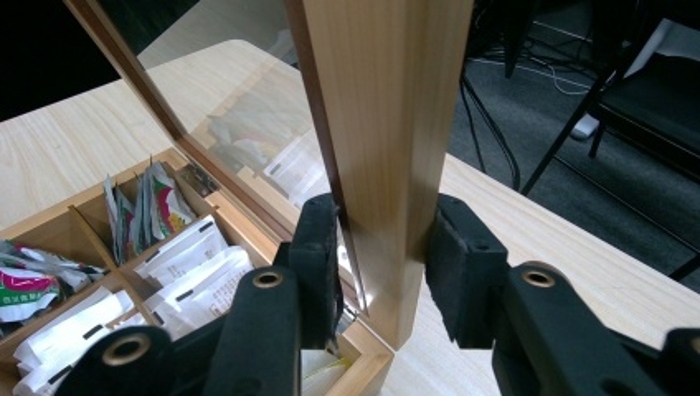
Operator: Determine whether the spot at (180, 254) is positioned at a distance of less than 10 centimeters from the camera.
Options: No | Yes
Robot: No
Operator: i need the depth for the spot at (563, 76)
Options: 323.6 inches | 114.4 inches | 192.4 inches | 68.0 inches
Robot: 68.0 inches
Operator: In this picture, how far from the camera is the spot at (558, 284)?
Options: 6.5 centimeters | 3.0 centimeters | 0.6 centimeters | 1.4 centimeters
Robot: 6.5 centimeters
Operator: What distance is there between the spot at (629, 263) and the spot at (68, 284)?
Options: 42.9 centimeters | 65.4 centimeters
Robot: 42.9 centimeters
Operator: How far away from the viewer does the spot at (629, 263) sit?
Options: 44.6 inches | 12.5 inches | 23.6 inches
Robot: 12.5 inches
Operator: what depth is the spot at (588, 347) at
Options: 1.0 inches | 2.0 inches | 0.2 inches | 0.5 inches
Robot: 2.0 inches
